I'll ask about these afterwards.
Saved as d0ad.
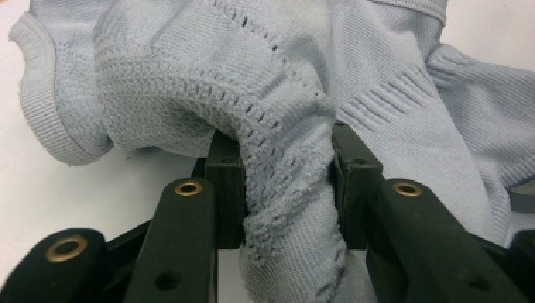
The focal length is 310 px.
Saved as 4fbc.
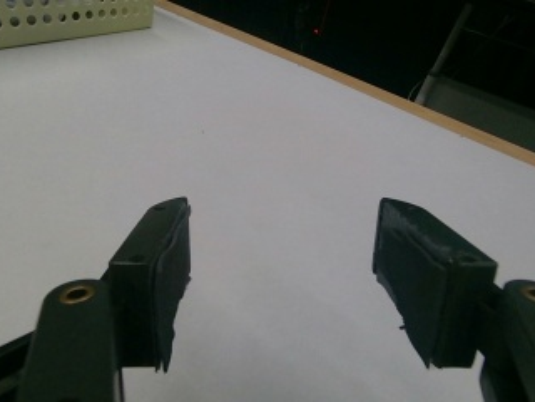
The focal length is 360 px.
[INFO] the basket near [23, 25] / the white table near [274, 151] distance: 26.3 centimeters.
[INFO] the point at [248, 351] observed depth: 15.7 centimeters.
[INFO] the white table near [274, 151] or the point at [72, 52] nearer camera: The white table near [274, 151].
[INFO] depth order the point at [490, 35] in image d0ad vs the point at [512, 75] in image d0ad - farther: The point at [490, 35] in image d0ad.
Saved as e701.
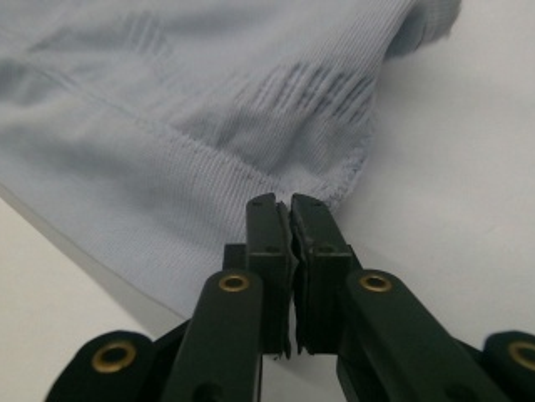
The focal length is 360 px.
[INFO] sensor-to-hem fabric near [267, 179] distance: 13.5 centimeters.
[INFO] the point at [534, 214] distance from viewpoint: 13.7 centimeters.
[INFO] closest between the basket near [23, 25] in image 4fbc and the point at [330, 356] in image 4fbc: The point at [330, 356] in image 4fbc.
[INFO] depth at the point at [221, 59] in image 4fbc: 41.3 centimeters.
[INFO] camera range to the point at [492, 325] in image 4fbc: 6.9 centimeters.
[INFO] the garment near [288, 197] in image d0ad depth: 8.6 centimeters.
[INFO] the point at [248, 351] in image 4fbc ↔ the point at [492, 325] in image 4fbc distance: 11.0 centimeters.
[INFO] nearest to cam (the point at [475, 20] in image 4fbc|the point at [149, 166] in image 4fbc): The point at [149, 166] in image 4fbc.
